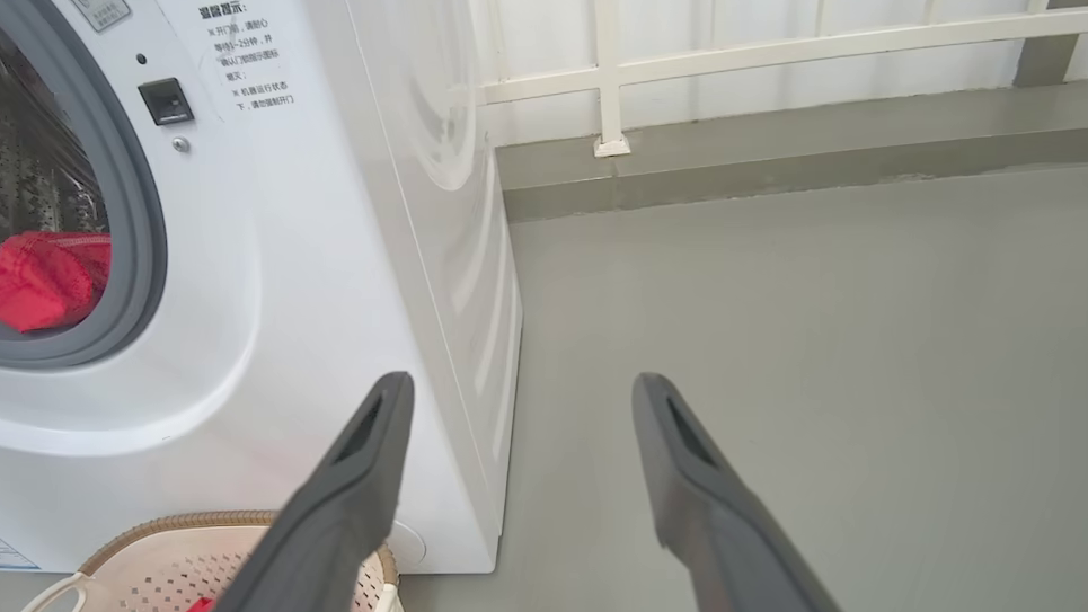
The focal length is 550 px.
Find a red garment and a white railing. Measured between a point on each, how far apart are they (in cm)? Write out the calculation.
Red garment: pixel (41, 286), depth: about 43.3 cm
White railing: pixel (1043, 21), depth: about 96.1 cm
Offset in the image plane: about 147.5 cm
Depth offset = 96.1 - 43.3 = 52.8 cm
Straight-line distance = sqrt(offset in the image plane^2 + depth offset^2) = sqrt(147.5^2 + 52.8^2) = 156.7 cm
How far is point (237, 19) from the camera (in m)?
0.24
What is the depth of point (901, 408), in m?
0.63
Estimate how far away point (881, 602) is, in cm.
47.5
